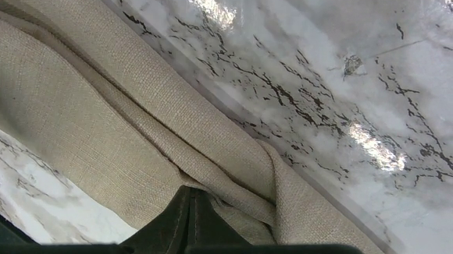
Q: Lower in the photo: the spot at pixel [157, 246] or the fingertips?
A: the spot at pixel [157, 246]
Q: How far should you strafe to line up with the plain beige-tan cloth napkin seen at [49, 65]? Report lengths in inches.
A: left: 2.3
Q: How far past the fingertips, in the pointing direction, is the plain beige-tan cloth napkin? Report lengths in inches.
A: 1.1
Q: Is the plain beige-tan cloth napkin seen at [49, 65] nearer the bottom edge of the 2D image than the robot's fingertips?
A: no
